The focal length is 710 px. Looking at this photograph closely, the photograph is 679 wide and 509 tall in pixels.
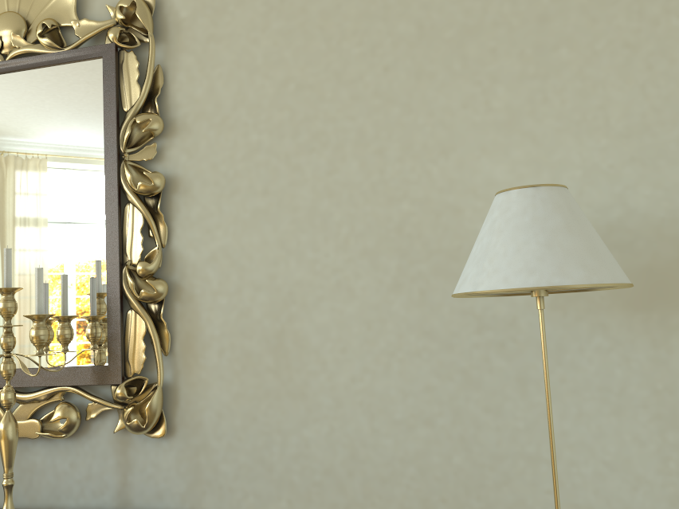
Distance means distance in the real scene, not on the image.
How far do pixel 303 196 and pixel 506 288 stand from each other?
2.60 feet

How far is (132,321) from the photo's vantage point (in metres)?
2.09

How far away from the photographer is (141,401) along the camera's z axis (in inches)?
81.9

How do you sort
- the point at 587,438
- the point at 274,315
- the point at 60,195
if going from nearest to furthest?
the point at 587,438 < the point at 274,315 < the point at 60,195

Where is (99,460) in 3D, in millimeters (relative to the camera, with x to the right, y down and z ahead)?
(-725, 620, 2115)

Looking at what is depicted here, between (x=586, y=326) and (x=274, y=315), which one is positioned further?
(x=274, y=315)

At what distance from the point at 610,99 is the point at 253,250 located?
106 centimetres

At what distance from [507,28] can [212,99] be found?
34.6 inches

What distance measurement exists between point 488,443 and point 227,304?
2.69ft

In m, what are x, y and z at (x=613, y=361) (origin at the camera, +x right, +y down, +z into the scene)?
(0.69, 0.27, 1.82)

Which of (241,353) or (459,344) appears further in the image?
(241,353)

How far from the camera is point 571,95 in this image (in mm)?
1899

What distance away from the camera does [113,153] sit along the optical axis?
2.13m

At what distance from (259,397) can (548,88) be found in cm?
117

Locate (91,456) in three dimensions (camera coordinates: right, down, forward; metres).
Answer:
(-0.75, 0.61, 2.12)

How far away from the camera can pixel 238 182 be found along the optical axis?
82.2 inches

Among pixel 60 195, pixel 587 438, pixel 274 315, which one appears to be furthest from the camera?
pixel 60 195

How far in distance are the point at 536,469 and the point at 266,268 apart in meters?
0.91

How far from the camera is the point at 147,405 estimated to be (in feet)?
6.62

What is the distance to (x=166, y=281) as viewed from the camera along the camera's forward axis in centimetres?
211

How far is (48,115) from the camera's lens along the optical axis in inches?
86.5

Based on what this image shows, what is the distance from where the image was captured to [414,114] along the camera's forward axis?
1.99 metres
